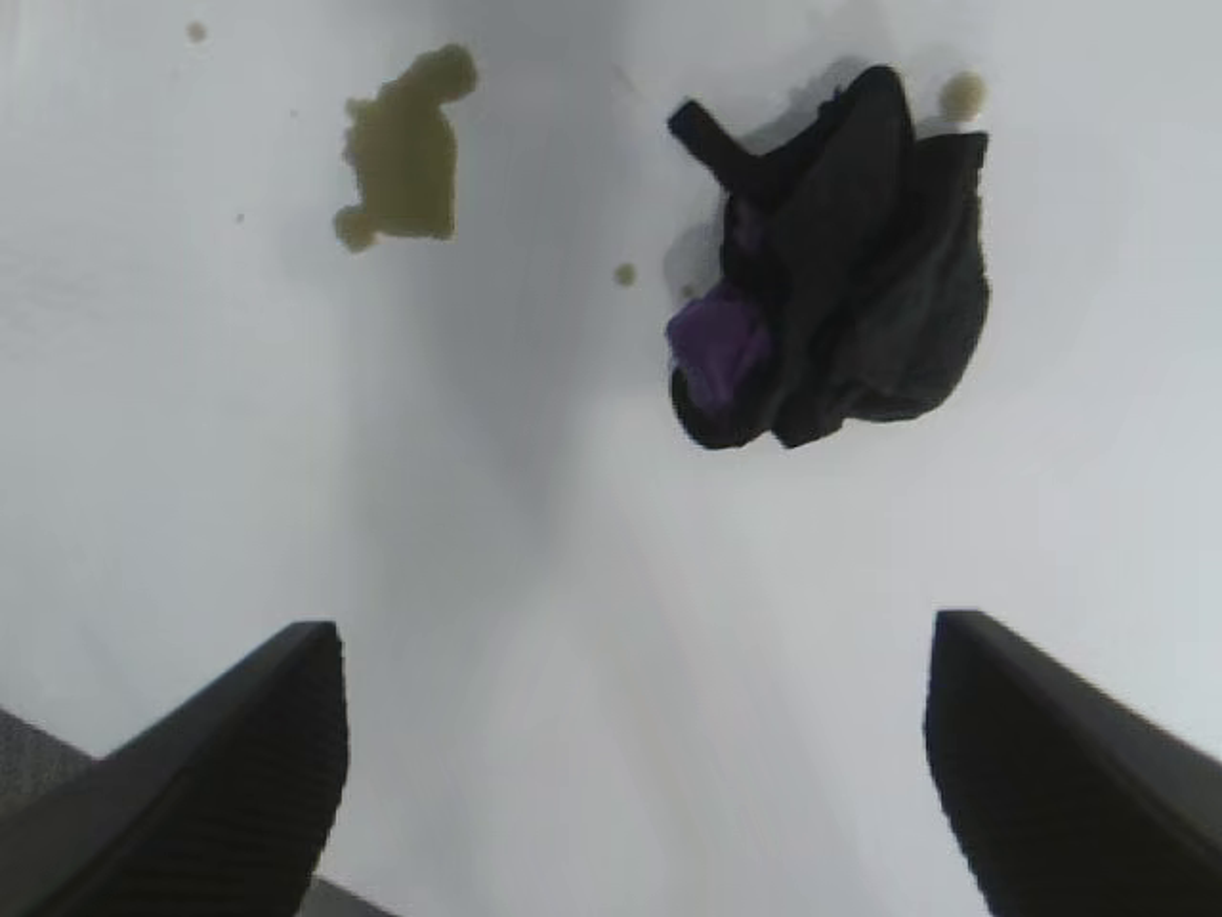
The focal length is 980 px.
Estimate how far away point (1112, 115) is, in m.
0.252
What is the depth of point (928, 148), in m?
0.241
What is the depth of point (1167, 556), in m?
0.261
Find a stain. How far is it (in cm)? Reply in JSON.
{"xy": [401, 148], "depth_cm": 32.3}
